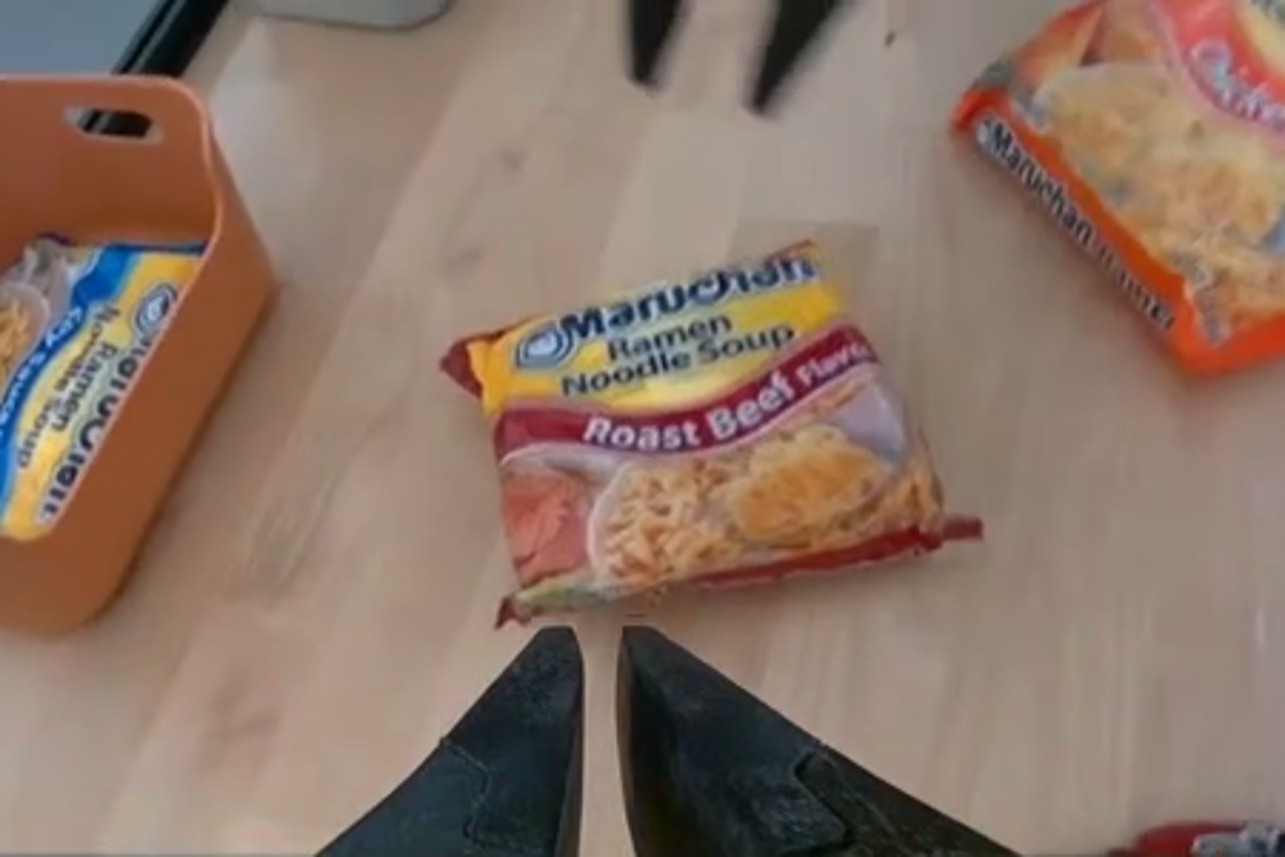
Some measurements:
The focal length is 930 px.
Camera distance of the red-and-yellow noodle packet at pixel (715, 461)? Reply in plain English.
The camera is 25.5 cm from the red-and-yellow noodle packet at pixel (715, 461).

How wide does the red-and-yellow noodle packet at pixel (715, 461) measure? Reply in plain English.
Best guess: 11.0 cm.

